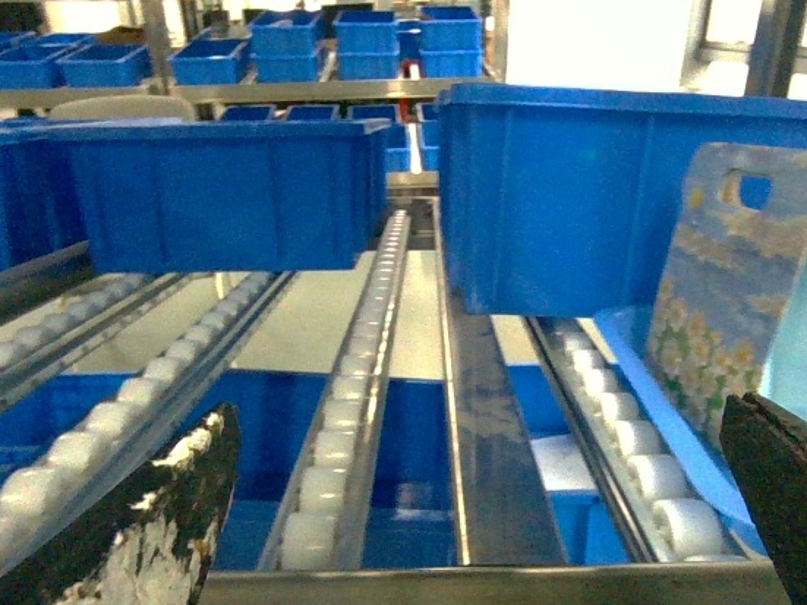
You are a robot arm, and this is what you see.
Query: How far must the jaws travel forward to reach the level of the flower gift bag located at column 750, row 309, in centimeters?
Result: About 17.3 cm
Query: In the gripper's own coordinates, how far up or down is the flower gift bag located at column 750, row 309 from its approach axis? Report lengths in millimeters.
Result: Down 90 mm
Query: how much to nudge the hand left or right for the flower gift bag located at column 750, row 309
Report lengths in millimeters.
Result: Right 150 mm
